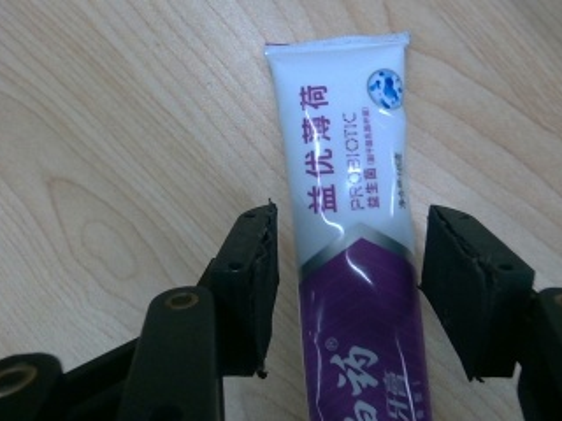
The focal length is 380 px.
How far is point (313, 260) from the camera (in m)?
0.107
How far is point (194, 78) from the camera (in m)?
0.131
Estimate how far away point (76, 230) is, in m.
0.129
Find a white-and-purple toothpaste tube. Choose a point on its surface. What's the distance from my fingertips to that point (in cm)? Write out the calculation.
Where the fingertips would meet: pixel (349, 232), depth ≈ 11.2 cm
White-and-purple toothpaste tube: pixel (339, 74), depth ≈ 11.3 cm
Forward = object depth - fingertip depth = 11.3 - 11.2 = 0.1 cm
Right of the fingertips ≈ -0.3 cm
Down from the fingertips ≈ -4.7 cm
Straight-line distance = sqrt(forward^2 + right^2 + down^2) = sqrt(0.1^2 + (-0.3)^2 + (-4.7)^2) = 4.7 cm
